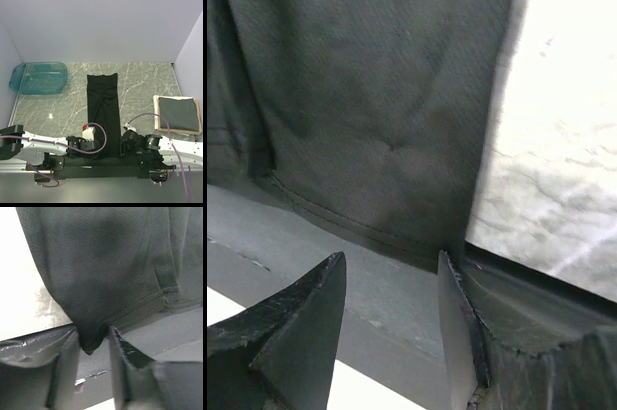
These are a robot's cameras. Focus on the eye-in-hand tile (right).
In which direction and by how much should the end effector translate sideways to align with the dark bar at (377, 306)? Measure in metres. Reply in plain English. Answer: Around 0.008 metres left.
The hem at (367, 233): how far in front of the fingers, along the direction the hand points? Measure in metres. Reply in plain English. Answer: Something like 0.013 metres.
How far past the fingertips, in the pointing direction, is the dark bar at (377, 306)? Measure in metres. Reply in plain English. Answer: The dark bar at (377, 306) is 0.005 metres ahead.
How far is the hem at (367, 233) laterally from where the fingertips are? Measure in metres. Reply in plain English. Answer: 0.010 metres left.
